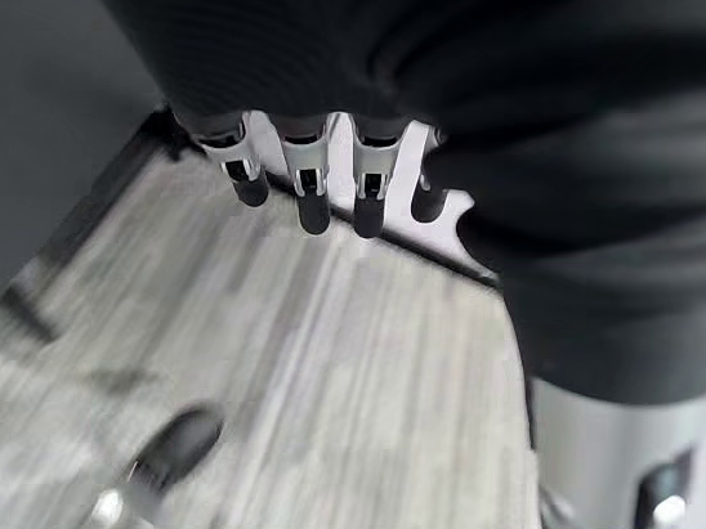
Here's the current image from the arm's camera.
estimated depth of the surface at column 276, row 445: 63.5 centimetres
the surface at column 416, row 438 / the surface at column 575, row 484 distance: 71.4 centimetres
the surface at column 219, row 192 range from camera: 80.0 centimetres
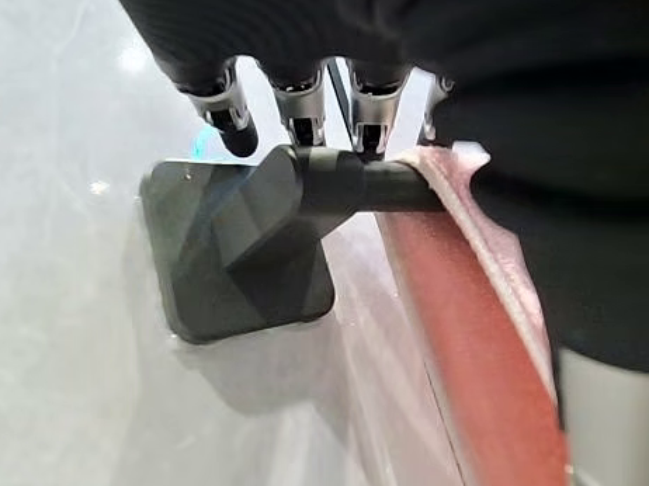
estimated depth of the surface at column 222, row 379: 16.4 centimetres
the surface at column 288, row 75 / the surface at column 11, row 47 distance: 11.9 centimetres
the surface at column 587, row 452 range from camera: 7.6 centimetres
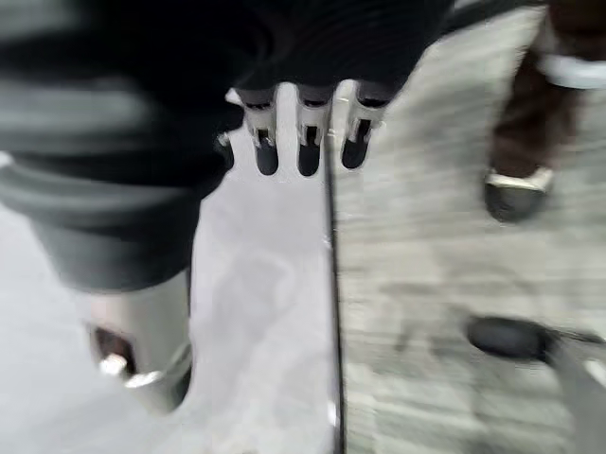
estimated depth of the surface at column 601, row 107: 53.2 centimetres
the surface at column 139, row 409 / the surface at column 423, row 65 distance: 86.7 centimetres
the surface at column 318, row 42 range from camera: 7.3 centimetres
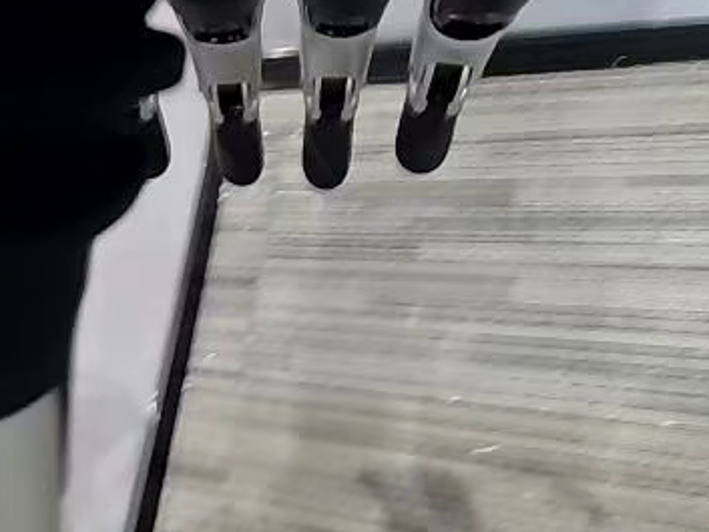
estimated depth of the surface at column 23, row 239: 5.8 centimetres
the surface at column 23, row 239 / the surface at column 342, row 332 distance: 68.1 centimetres
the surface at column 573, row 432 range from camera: 64.3 centimetres
